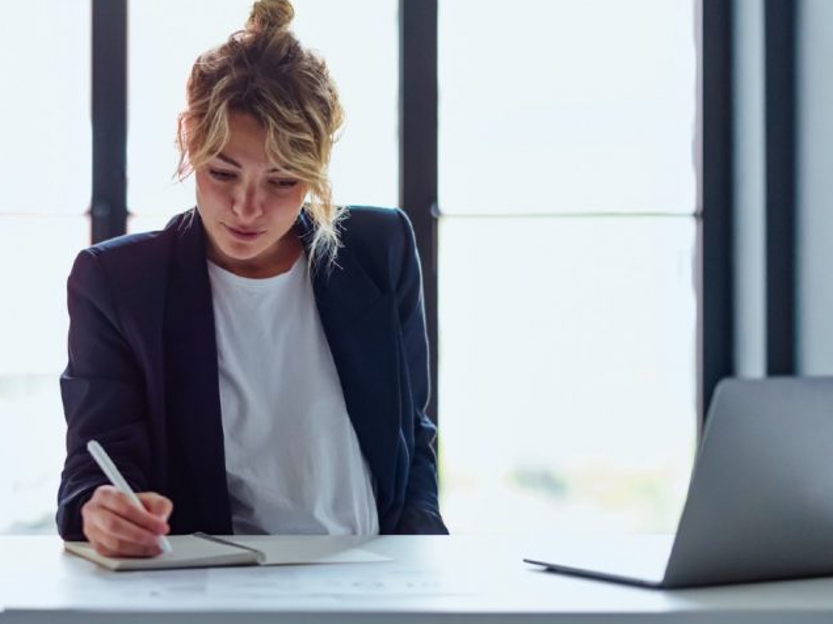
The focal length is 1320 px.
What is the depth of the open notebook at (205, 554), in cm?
139.6
